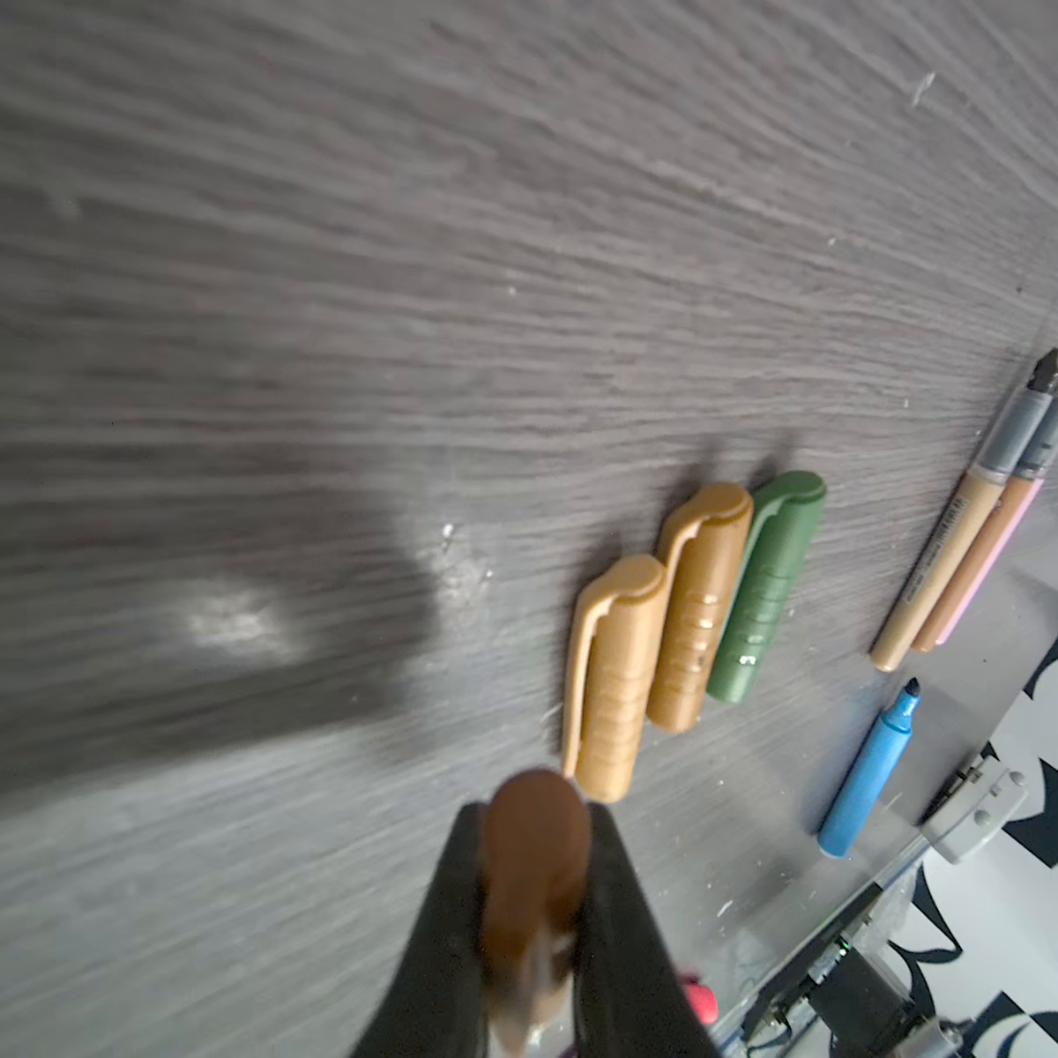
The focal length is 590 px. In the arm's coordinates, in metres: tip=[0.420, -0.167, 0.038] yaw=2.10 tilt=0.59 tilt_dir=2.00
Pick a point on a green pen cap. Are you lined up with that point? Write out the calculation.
Green pen cap: pixel (792, 497)
Spot straight below the gripper: (449, 735)
Offset right in the picture: about 0.079 m
Offset up in the picture: about 0.028 m
Picture right, in the arm's axes = (cos(yaw), sin(yaw)) = (cos(2.10), sin(2.10)) = (-0.505, 0.863)
Picture up, in the arm's axes = (-sin(yaw), cos(yaw)) = (-0.863, -0.505)
Move = offset right * picture right + offset up * picture up = 0.079 * (-0.505, 0.863) + 0.028 * (-0.863, -0.505) = (-0.064, 0.054) m
Target = tip + move = (0.420, -0.167) + (-0.064, 0.054) = (0.356, -0.113) m
Length of the move = sqrt((-0.064)^2 + 0.054^2) = 0.084 m
Lined up (within 0.02 m)? 0.084 >= 0.02, so no
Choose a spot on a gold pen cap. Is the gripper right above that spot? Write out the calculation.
Gold pen cap: pixel (704, 538)
Spot straight below the gripper: (449, 735)
Offset right in the picture: about 0.051 m
Offset up in the picture: about 0.028 m
Picture right, in the arm's axes = (cos(yaw), sin(yaw)) = (cos(2.10), sin(2.10)) = (-0.505, 0.863)
Picture up, in the arm's axes = (-sin(yaw), cos(yaw)) = (-0.863, -0.505)
Move = offset right * picture right + offset up * picture up = 0.051 * (-0.505, 0.863) + 0.028 * (-0.863, -0.505) = (-0.050, 0.030) m
Target = tip + move = (0.420, -0.167) + (-0.050, 0.030) = (0.370, -0.137) m
Length of the move = sqrt((-0.050)^2 + 0.030^2) = 0.058 m
Lined up (within 0.02 m)? 0.058 >= 0.02, so no
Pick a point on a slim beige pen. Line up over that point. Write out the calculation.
Slim beige pen: pixel (968, 509)
Spot straight below the gripper: (449, 735)
Offset right in the picture: about 0.202 m
Offset up in the picture: about -0.016 m (measured in the arm's xy plane; from this camera angle, the point appears above the landing spot)
Picture right, in the arm's axes = (cos(yaw), sin(yaw)) = (cos(2.10), sin(2.10)) = (-0.505, 0.863)
Picture up, in the arm's axes = (-sin(yaw), cos(yaw)) = (-0.863, -0.505)
Move = offset right * picture right + offset up * picture up = 0.202 * (-0.505, 0.863) + (-0.016) * (-0.863, -0.505) = (-0.088, 0.182) m
Target = tip + move = (0.420, -0.167) + (-0.088, 0.182) = (0.332, 0.015) m
Length of the move = sqrt((-0.088)^2 + 0.182^2) = 0.202 m
Already lined up (within 0.02 m)? 0.202 >= 0.02, so no
